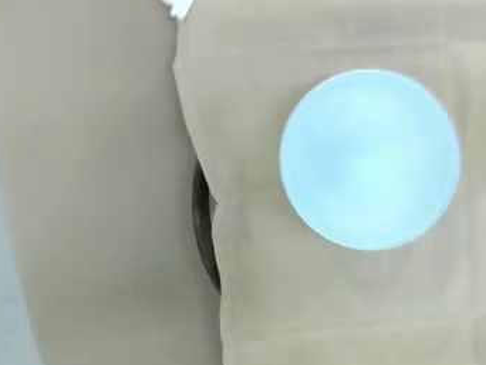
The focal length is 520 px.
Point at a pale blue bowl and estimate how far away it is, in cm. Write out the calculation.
Position in the image: (371, 151)
Edge pixels: (369, 70), (369, 249)
Span in the image = 249 - 70 = 179 px
Actual span ≈ 11.5 cm
Distance = focal length * actual span / span in the image = 520 * 11.5 / 179 = 33.4 cm
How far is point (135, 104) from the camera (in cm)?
36.5
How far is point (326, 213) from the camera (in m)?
0.326
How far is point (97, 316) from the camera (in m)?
0.402
